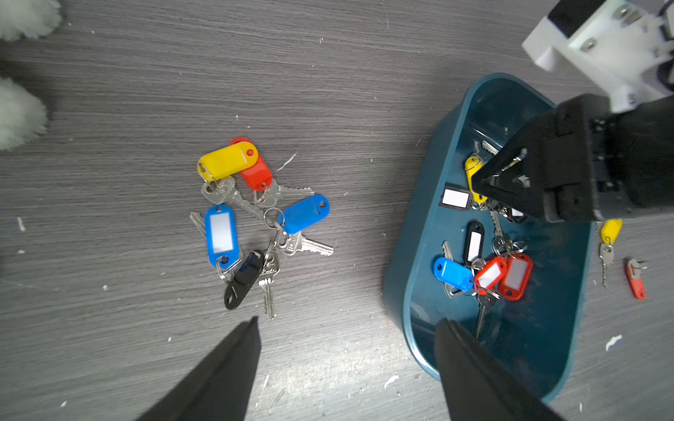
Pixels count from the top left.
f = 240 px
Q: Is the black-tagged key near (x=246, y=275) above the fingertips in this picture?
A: yes
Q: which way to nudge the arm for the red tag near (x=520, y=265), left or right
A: right
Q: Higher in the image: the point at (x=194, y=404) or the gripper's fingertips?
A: the gripper's fingertips
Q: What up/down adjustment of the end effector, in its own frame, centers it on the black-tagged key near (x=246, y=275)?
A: down by 43 millimeters
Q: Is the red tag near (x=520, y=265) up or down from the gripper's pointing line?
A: down
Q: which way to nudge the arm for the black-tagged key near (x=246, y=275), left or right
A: left
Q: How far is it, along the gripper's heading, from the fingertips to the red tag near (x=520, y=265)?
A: 133 millimeters
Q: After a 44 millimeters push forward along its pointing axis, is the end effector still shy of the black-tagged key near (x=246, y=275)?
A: yes
